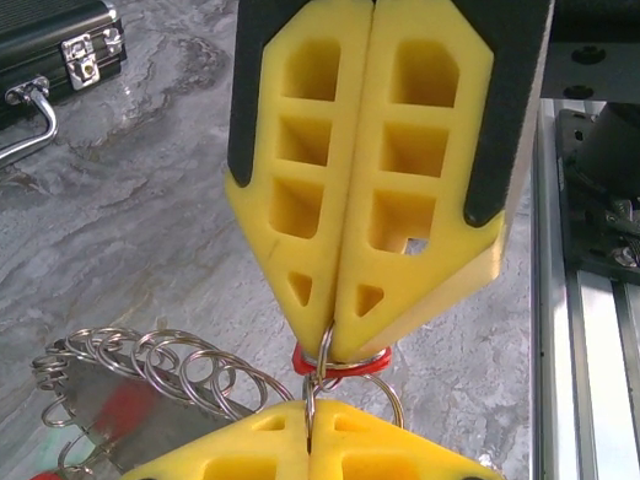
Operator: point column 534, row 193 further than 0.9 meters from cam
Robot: No.
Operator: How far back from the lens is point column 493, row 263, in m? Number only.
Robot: 0.080
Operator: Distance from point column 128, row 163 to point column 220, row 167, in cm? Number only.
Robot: 6.8
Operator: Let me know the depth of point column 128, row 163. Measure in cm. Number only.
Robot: 35.1
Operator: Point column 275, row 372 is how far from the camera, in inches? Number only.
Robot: 9.8
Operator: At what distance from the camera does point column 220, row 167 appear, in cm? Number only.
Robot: 35.8
